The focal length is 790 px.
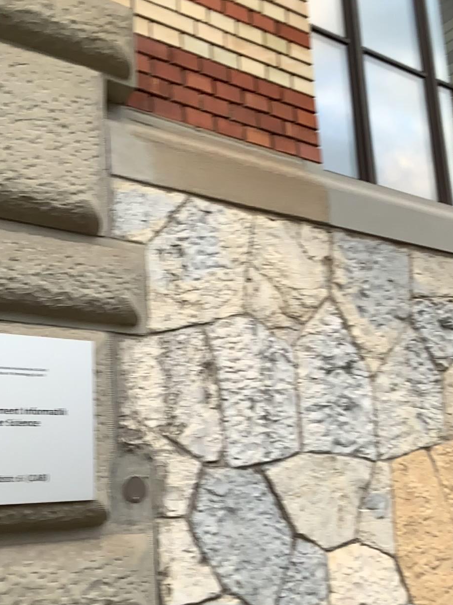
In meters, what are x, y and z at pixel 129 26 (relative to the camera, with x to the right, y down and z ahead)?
(-0.30, -0.86, 2.48)

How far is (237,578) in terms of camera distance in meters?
2.26

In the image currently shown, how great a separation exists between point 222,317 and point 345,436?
61 centimetres

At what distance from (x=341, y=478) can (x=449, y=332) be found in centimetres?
89

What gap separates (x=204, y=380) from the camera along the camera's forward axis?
236cm

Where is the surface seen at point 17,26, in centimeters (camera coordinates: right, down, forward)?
(-57, -76, 220)

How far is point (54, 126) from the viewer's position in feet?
7.10

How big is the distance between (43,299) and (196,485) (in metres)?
0.69

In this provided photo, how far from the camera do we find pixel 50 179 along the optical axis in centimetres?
212

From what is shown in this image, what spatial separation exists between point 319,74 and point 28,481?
2210 mm

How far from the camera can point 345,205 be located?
9.58 ft

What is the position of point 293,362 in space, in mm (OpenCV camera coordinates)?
(220, 196, 2593)

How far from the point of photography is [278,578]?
2.35 meters

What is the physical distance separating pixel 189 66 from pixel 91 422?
4.55 feet

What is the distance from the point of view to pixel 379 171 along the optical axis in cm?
395

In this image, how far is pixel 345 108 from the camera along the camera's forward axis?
3.61m

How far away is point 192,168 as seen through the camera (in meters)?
2.52

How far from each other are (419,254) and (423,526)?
106 centimetres
